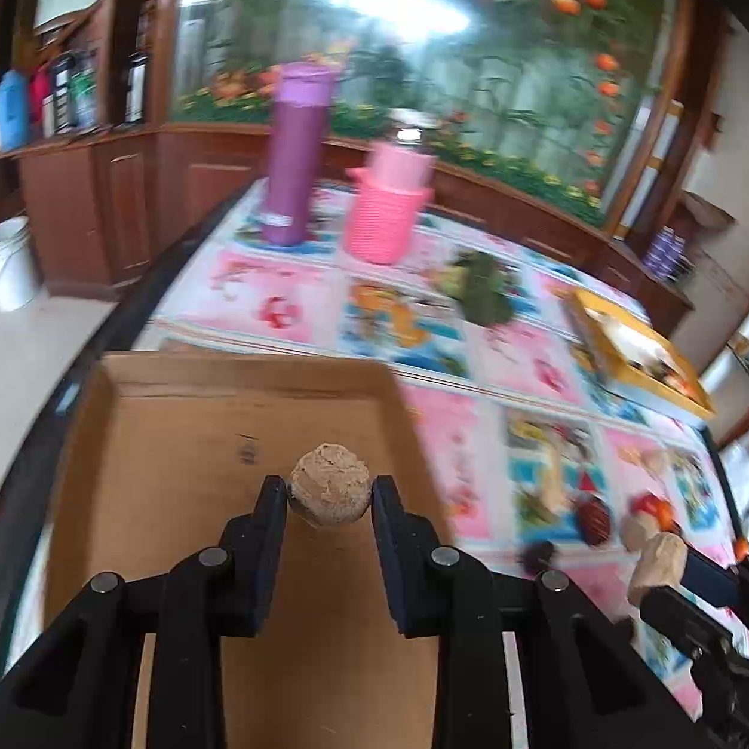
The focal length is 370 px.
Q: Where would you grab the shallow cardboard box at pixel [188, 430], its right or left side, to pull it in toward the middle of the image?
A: right
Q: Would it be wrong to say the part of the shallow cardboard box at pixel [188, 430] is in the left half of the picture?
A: no
